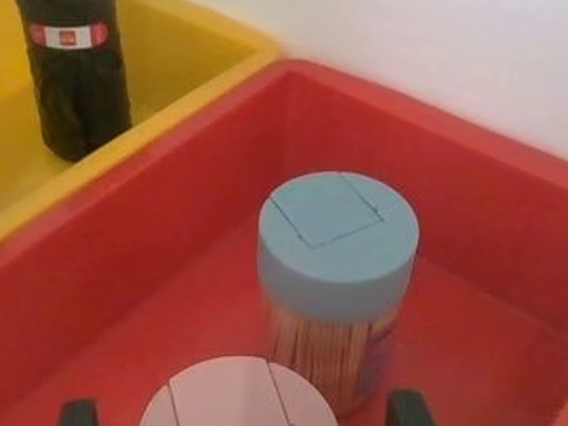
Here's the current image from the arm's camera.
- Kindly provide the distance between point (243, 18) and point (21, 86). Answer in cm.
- 13.6 centimeters
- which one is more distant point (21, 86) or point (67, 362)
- point (21, 86)
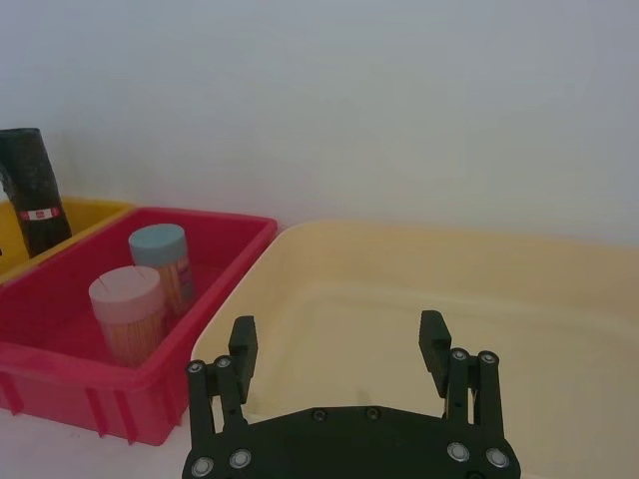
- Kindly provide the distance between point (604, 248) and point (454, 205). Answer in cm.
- 13.1 centimeters
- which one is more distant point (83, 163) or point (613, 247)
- point (83, 163)
